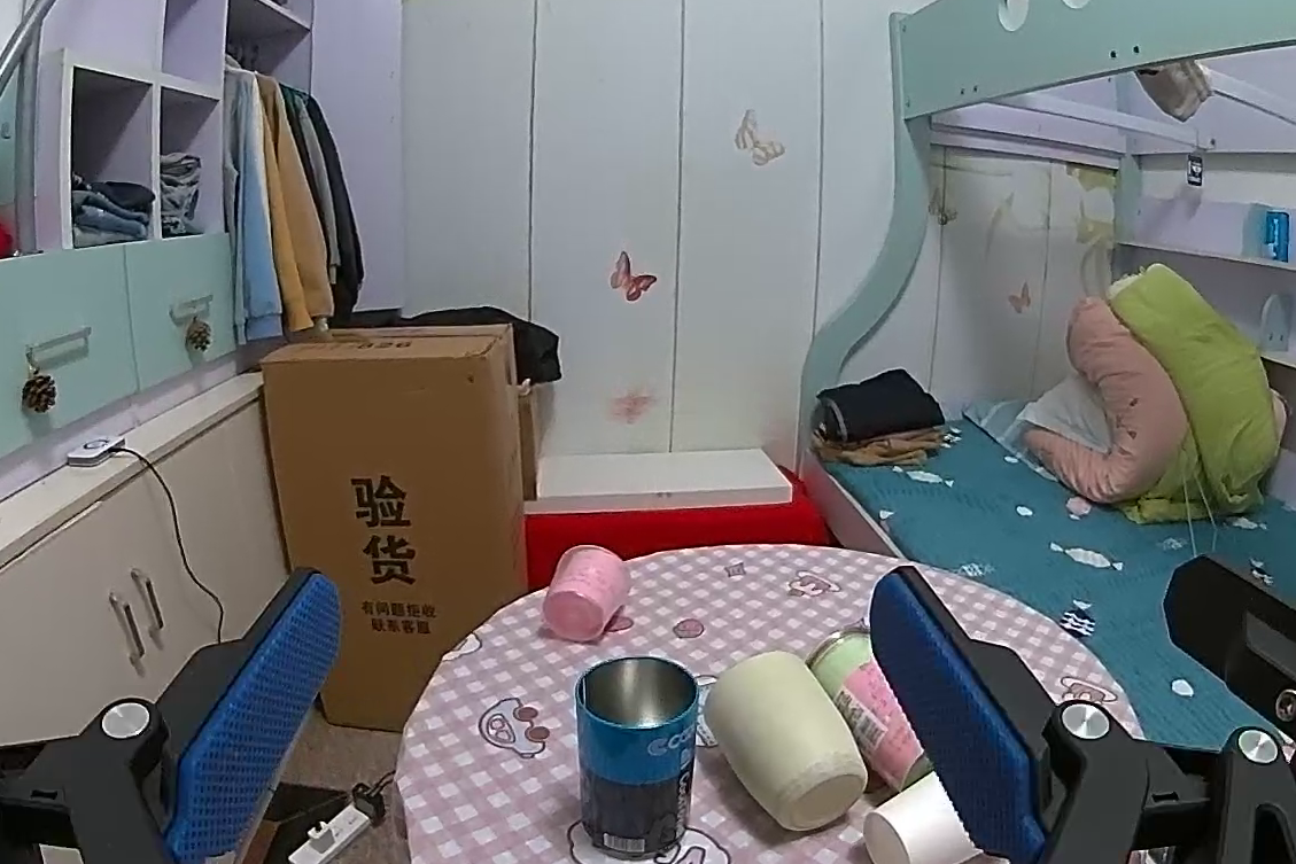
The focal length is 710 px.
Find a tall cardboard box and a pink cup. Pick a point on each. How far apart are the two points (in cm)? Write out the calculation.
Tall cardboard box: at (398, 511), depth: about 123.7 cm
Pink cup: at (587, 590), depth: about 57.1 cm
Difference in the image plane: about 37.1 cm
Depth difference = 123.7 - 57.1 = 66.6 cm
Straight-line distance = sqrt(difference in the image plane^2 + depth difference^2) = sqrt(37.1^2 + 66.6^2) = 76.2 cm
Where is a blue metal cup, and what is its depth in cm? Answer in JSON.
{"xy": [635, 755], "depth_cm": 32.2}
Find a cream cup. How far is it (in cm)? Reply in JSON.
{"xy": [785, 740], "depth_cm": 36.2}
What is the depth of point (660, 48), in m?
1.758
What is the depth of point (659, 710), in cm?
35.0
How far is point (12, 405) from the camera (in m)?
0.648
